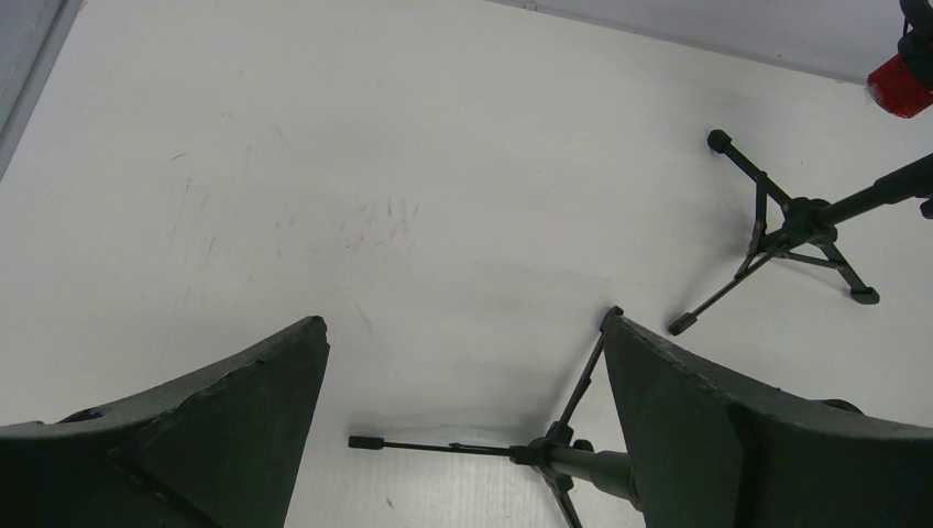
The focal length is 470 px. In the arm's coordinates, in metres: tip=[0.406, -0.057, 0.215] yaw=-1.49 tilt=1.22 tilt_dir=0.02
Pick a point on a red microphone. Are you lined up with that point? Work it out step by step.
Red microphone: at (902, 79)
Spot straight below the gripper: (421, 387)
Error right in the image ≈ 0.277 m
Error up in the image ≈ 0.176 m
Image right, in the arm's axes = (cos(yaw), sin(yaw)) = (cos(-1.49), sin(-1.49)) = (0.081, -0.997)
Image up, in the arm's axes = (-sin(yaw), cos(yaw)) = (0.997, 0.081)
Move = error right × image right + error up × image up = 0.277 × (0.081, -0.997) + 0.176 × (0.997, 0.081) = (0.198, -0.262) m
Target = tip + move = (0.406, -0.057) + (0.198, -0.262) = (0.604, -0.319) m
Distance to move = √(0.198² + (-0.262)²) = 0.328 m
Lined up (within 0.02 m)? 0.328 ≥ 0.02, so no
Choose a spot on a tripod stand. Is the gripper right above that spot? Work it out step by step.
Tripod stand: at (811, 215)
Spot straight below the gripper: (421, 387)
Error right in the image ≈ 0.268 m
Error up in the image ≈ 0.118 m
Image right, in the arm's axes = (cos(yaw), sin(yaw)) = (cos(-1.49), sin(-1.49)) = (0.081, -0.997)
Image up, in the arm's axes = (-sin(yaw), cos(yaw)) = (0.997, 0.081)
Move = error right × image right + error up × image up = 0.268 × (0.081, -0.997) + 0.118 × (0.997, 0.081) = (0.139, -0.258) m
Target = tip + move = (0.406, -0.057) + (0.139, -0.258) = (0.545, -0.315) m
Distance to move = √(0.139² + (-0.258)²) = 0.293 m
Lined up (within 0.02 m)? 0.293 ≥ 0.02, so no
